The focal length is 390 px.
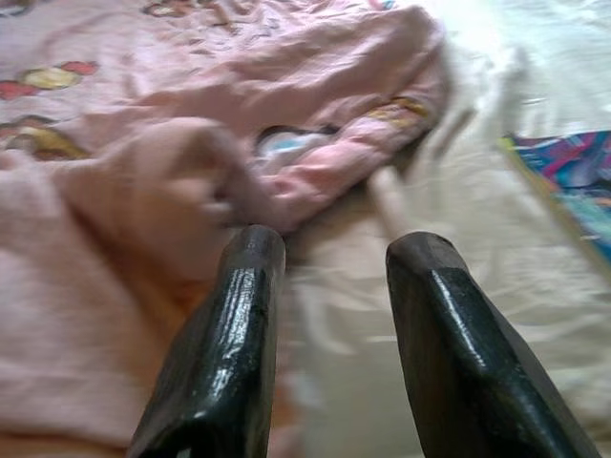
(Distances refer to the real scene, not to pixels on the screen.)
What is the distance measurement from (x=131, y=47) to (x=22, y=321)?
52.4cm

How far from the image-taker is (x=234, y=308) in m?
0.063

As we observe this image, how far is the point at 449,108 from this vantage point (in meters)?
0.441

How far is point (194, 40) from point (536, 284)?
556 millimetres

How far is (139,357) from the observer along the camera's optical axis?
175 millimetres

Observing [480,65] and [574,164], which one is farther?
[480,65]

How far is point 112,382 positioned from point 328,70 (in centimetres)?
32.2

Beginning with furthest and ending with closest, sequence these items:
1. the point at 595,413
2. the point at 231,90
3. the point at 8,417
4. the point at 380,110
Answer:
1. the point at 380,110
2. the point at 231,90
3. the point at 595,413
4. the point at 8,417

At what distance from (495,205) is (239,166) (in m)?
0.222

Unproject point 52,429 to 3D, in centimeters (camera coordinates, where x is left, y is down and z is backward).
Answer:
(9.8, 7.5, -14.7)

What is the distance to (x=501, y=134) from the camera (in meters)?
0.398

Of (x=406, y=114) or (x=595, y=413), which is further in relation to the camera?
(x=406, y=114)

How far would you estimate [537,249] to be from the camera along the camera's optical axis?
28.9cm

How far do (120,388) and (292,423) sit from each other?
79 millimetres

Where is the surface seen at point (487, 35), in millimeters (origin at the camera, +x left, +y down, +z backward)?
(-275, -305, -598)

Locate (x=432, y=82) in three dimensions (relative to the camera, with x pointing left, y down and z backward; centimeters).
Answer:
(-13.5, -16.4, -42.5)

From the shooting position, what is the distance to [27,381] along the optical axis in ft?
0.498

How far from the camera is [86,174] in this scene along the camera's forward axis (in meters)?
0.192

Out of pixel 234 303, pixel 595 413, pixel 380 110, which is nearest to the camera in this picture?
pixel 234 303

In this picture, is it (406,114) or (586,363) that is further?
(406,114)

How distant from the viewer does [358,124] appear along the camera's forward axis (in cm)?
35.2

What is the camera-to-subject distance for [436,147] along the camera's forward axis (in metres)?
0.385

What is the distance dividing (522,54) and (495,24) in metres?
0.139
